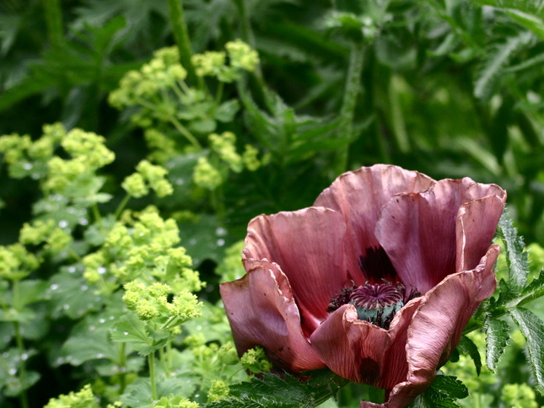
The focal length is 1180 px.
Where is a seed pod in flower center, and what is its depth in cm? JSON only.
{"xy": [377, 302], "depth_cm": 47.6}
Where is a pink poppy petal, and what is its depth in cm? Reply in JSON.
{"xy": [433, 335], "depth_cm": 42.2}
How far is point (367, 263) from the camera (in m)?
0.506
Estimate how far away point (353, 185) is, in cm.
48.7
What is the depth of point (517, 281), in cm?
47.4
